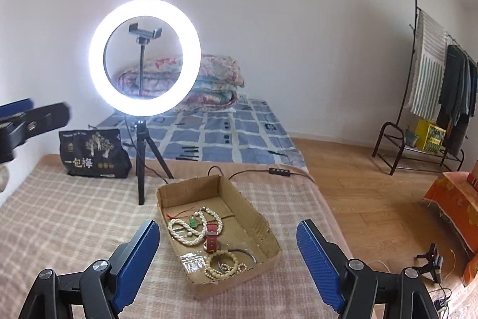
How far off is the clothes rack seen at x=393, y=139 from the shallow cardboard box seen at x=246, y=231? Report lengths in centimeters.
about 176.8 cm
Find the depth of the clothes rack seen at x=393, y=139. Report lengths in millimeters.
about 1431 mm
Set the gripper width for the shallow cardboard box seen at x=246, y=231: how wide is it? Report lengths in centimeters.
about 18.3 cm
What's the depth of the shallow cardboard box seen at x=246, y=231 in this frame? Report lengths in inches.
about 17.1 in
